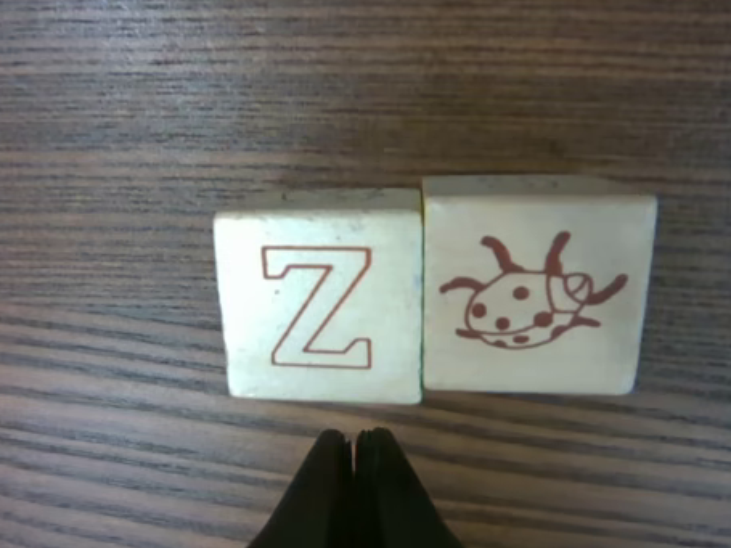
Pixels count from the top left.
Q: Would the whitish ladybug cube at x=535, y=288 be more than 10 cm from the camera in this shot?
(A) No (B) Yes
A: (A) No
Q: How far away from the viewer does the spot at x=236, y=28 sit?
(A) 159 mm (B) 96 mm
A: (B) 96 mm
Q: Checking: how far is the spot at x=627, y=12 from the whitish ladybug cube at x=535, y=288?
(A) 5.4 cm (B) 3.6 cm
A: (A) 5.4 cm
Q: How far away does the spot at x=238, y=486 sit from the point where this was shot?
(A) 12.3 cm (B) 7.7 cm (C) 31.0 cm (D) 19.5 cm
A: (A) 12.3 cm
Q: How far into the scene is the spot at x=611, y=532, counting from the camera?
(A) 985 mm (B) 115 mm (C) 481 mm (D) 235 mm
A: (B) 115 mm
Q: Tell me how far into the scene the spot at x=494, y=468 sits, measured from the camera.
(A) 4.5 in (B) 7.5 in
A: (A) 4.5 in
